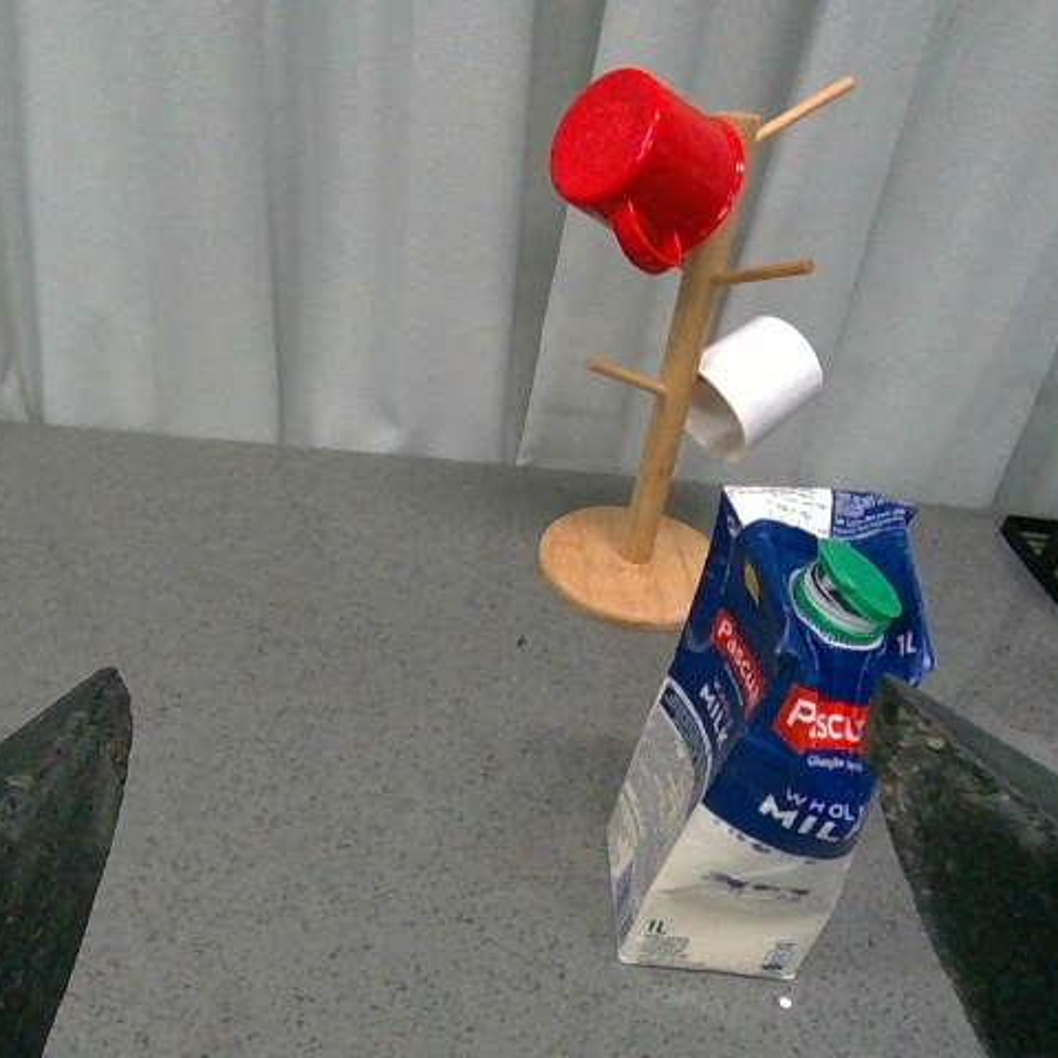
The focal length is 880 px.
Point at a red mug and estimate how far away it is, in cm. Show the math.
Location: (640, 162)
Edge pixels: (577, 96), (717, 227)
Size in pixels = √((717 − 577)² + (227 − 96)²) = 192 px
True size ≈ 9.4 cm
Depth = focal length × true size ÷ size in pixels = 880 × 9.4 ÷ 192 = 43.1 cm
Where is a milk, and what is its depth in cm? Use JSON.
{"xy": [772, 737], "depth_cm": 27.6}
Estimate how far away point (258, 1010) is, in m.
0.343
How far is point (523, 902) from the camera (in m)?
0.391
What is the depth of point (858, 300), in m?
0.638
